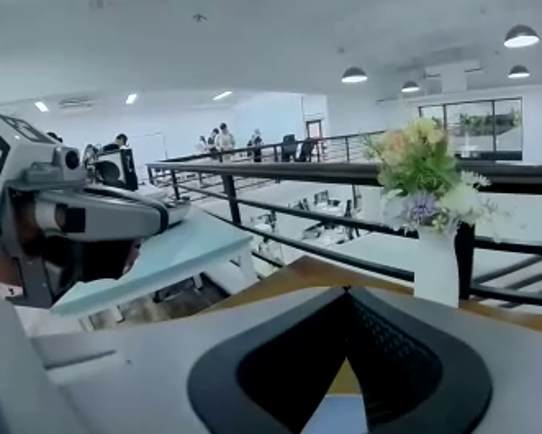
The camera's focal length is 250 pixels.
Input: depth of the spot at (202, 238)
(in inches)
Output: I'd say 46.1 in.
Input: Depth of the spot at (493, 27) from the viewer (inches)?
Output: I'd say 103.9 in.
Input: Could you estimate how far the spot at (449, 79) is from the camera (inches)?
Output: Maybe 171.7 in.
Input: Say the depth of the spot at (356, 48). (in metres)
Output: Roughly 4.678 m from the viewpoint.
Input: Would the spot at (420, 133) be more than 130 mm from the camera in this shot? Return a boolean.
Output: true
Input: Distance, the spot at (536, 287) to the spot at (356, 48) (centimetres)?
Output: About 578.3 cm.
